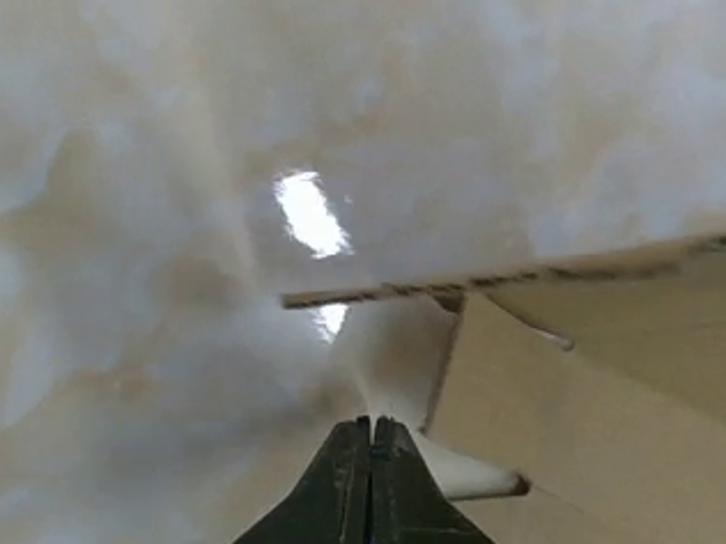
Work out whether the point at (x=605, y=145) or the point at (x=175, y=363) is the more distant one.

The point at (x=605, y=145)

Work out whether the point at (x=159, y=150) or the point at (x=674, y=235) is the more distant one.

The point at (x=674, y=235)

How far does the point at (x=196, y=10) lie from the point of view of this shot (cm)? Round it. Don't use digits.

Fifteen centimetres

Find the distance between the point at (x=286, y=120) and the camera. In cm, please. Round it. Don't use digits.

Fifteen centimetres

What's the distance from my viewpoint to the point at (x=40, y=235) (cm)? Round it. Don't use digits.

Fourteen centimetres

Measure the point at (x=159, y=150) to the point at (x=674, y=235), straight line. In cm, please. Round it. Don't use digits.

Eleven centimetres

Calculate the distance from the point at (x=605, y=145) to the point at (x=286, y=120). In cm, please. Round it. Don't use digits.

Seven centimetres

